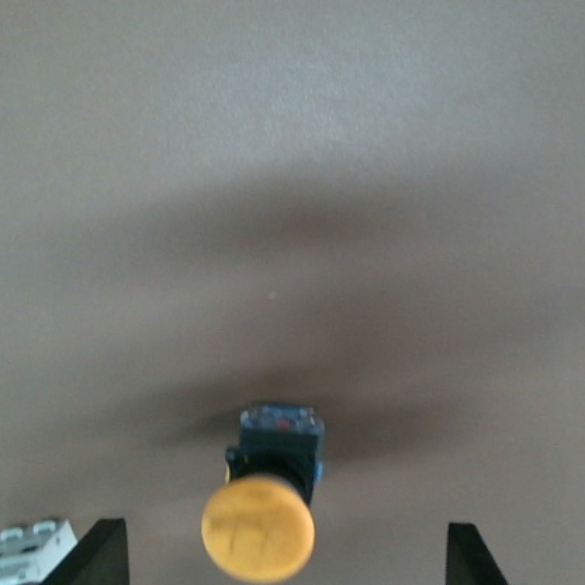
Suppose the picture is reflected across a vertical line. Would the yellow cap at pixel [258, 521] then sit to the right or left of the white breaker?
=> Left
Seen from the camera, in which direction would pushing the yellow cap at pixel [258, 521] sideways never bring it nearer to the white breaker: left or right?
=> Right
